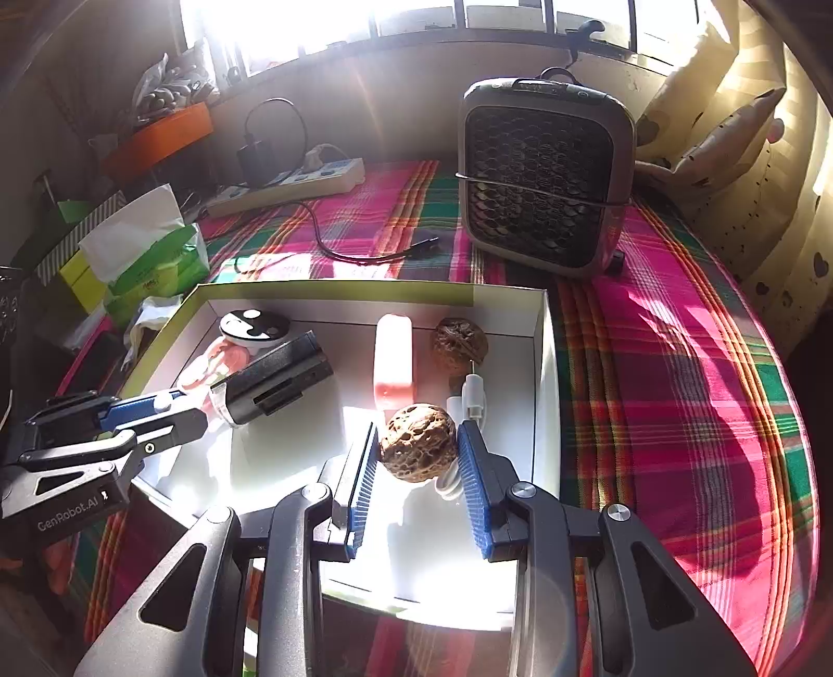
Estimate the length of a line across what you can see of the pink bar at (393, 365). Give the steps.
Physical size ≈ 1.9 cm
Edges: (373, 367), (413, 365)
Size in the image = √((413 - 373)² + (367 - 365)²) = 40 px
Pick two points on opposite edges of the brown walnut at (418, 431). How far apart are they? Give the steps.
Physical size ≈ 3.0 cm
Edges: (418, 403), (418, 482)
Size in the image = 482 - 403 = 79 px
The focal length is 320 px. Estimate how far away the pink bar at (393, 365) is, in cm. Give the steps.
Distance = focal length × physical size / size in the image = 320 × 1.9 / 40 = 15.2 cm
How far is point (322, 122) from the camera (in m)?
0.438
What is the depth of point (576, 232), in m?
0.172
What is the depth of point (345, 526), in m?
0.071
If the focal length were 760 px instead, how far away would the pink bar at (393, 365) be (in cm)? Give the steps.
Distance = focal length × physical size / size in the image = 760 × 1.9 / 40 = 36.1 cm
